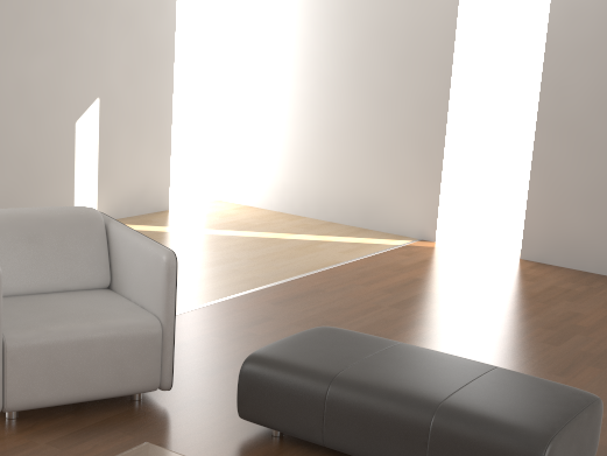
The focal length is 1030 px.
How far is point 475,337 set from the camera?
5605 millimetres

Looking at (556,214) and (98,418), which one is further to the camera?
(556,214)

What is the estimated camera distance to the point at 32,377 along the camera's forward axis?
4.02 metres

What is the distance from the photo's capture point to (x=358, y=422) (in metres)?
3.77

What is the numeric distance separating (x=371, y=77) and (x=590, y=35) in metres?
1.77

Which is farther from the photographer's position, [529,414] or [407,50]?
[407,50]

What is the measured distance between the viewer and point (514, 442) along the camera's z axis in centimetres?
345

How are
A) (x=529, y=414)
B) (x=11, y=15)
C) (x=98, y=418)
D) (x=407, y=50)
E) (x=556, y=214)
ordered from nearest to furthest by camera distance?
(x=529, y=414) → (x=98, y=418) → (x=11, y=15) → (x=556, y=214) → (x=407, y=50)

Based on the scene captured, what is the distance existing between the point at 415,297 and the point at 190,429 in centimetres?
252

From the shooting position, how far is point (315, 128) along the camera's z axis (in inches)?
334

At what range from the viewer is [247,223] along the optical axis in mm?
8230

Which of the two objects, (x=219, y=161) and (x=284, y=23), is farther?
(x=219, y=161)

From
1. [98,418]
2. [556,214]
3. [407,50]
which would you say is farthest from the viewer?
[407,50]

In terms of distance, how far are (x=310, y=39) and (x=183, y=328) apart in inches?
145

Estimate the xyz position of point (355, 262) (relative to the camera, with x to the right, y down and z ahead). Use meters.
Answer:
(0.36, 0.24, 7.15)

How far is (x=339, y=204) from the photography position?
8.45 metres

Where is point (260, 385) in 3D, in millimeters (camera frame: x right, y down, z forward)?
(-167, 611, 4001)

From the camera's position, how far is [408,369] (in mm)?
3947

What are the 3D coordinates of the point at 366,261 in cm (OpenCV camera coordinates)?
(44, 24, 720)

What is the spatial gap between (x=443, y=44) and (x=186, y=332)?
348 centimetres

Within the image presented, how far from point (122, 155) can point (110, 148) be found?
0.50 feet

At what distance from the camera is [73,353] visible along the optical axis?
4095 mm

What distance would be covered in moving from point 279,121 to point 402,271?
2.23 metres
